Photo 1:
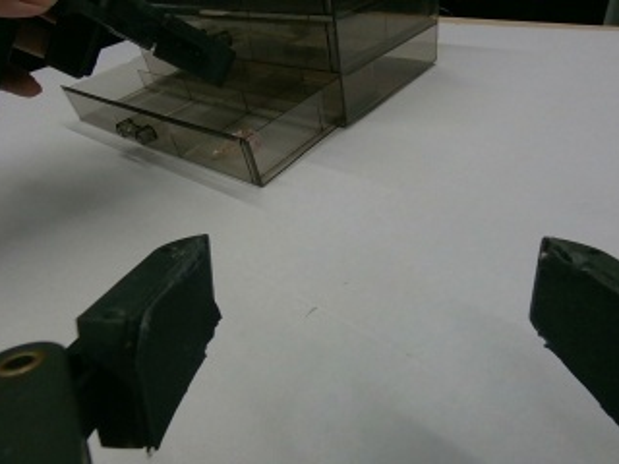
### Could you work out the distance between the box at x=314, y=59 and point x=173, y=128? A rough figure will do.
0.10 meters

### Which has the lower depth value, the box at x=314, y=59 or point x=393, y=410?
point x=393, y=410

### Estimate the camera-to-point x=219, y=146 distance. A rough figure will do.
0.25 meters

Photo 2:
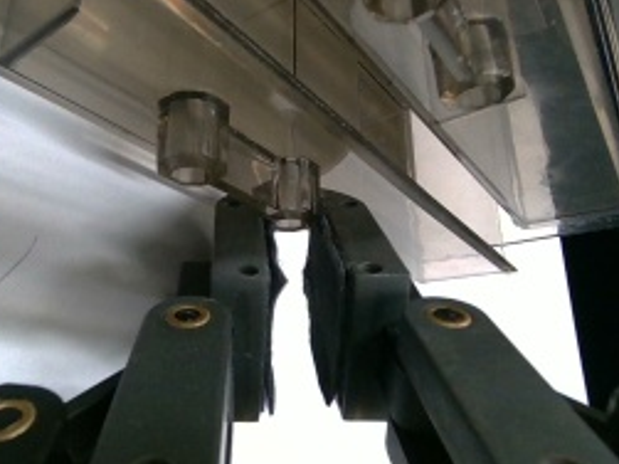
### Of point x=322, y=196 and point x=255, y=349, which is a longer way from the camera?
point x=322, y=196

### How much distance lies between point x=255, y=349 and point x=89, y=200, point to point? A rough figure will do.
0.04 meters

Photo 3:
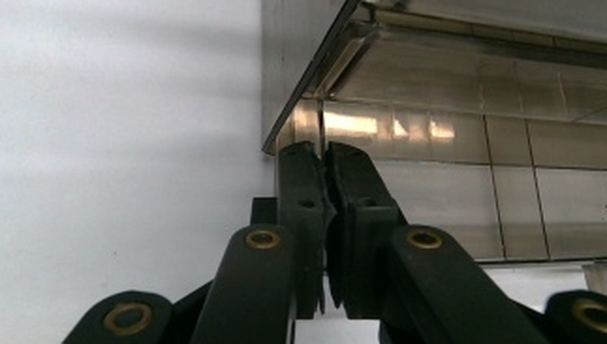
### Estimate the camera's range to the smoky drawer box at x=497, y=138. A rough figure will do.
0.15 meters

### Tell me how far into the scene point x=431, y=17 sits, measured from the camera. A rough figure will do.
0.06 meters

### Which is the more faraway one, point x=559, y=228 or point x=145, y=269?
point x=559, y=228

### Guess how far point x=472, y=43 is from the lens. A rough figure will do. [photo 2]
0.08 meters

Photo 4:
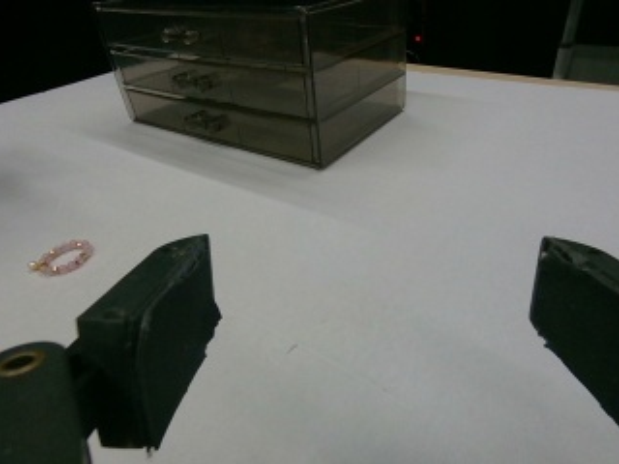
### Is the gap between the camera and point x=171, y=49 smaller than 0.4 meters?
yes

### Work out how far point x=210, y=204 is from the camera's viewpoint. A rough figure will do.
0.28 meters

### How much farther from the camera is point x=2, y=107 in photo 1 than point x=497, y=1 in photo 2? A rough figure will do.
0.36 meters

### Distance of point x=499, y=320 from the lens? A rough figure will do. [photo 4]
0.17 meters

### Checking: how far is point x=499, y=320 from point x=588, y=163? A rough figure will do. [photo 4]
0.17 meters

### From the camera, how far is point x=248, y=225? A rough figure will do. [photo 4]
0.25 meters

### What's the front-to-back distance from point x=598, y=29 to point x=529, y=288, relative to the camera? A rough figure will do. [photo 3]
0.07 meters

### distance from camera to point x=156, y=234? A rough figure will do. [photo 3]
0.11 meters

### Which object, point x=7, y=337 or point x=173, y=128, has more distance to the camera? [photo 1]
point x=173, y=128

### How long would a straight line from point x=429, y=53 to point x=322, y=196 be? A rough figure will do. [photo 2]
0.03 meters

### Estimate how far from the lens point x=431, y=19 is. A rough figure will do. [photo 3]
0.06 meters

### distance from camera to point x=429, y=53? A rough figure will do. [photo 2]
0.08 meters

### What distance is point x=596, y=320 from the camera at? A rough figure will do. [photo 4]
0.07 meters

